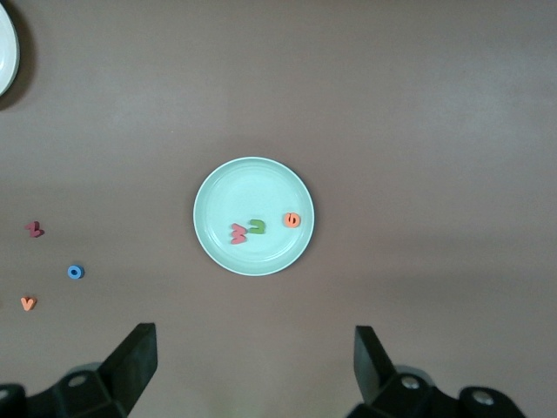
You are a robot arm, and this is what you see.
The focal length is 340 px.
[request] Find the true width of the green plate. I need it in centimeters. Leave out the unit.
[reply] 20.0
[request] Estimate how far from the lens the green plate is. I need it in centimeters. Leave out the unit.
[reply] 56.0
